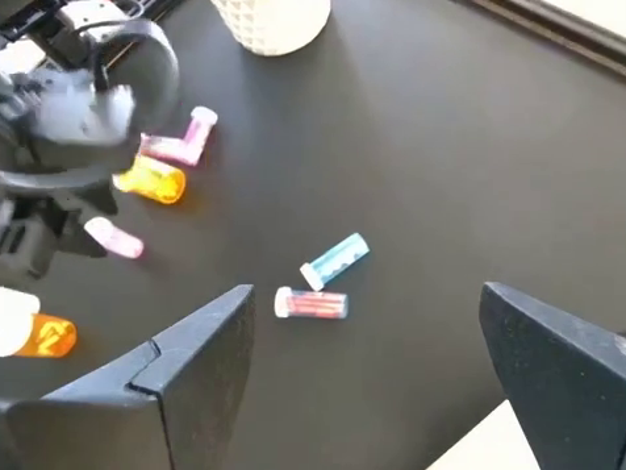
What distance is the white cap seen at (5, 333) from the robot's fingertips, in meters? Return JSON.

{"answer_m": 0.430}

